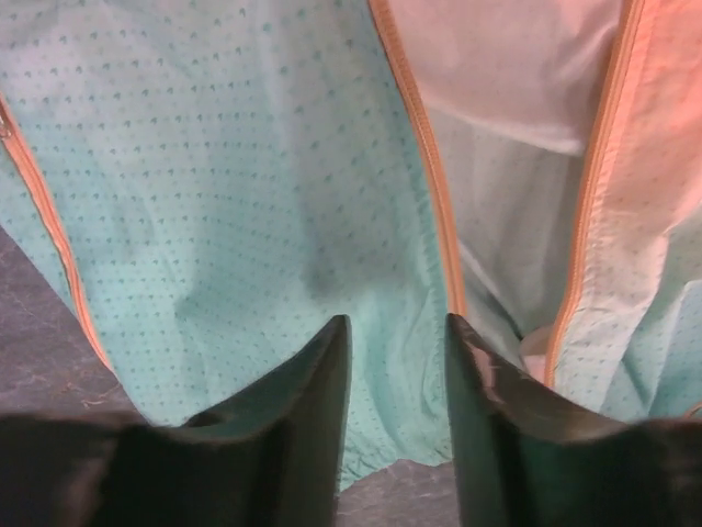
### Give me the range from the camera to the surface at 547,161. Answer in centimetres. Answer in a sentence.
The surface at 547,161 appears at a camera distance of 17.8 cm.

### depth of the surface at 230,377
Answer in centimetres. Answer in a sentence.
The depth of the surface at 230,377 is 25.6 cm.

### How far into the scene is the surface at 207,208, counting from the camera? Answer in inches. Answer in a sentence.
Measured from the camera, the surface at 207,208 is 7.9 in away.

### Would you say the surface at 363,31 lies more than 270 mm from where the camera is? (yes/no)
no

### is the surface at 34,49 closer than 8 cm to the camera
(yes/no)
no

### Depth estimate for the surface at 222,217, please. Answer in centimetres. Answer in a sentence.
The distance between the lens and the surface at 222,217 is 20.3 cm.

